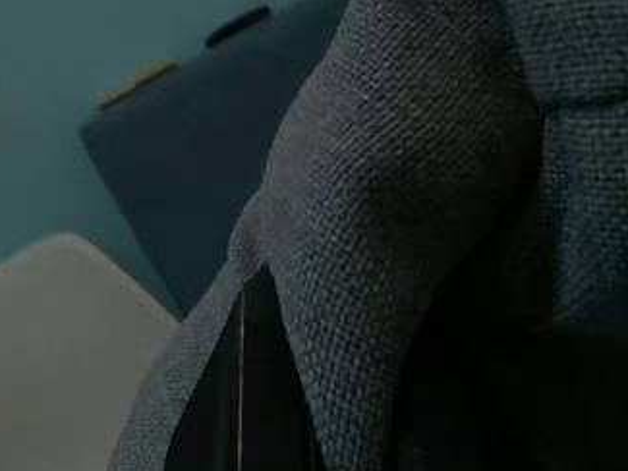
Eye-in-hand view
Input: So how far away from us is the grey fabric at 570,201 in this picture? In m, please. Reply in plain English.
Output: In camera coordinates, the grey fabric at 570,201 has a depth of 0.075 metres.
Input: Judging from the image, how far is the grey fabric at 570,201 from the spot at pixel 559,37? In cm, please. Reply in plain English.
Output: The estimated distance from the spot at pixel 559,37 to the grey fabric at 570,201 is 1.5 centimetres.
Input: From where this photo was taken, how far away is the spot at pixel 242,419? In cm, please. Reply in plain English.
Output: Looking through the camera, the spot at pixel 242,419 is about 7.3 centimetres away.
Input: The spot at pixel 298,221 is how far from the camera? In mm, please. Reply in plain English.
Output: The distance between the lens and the spot at pixel 298,221 is 82 millimetres.
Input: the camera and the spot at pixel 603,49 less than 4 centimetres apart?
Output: No.
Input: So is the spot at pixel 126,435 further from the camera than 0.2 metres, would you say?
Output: No.
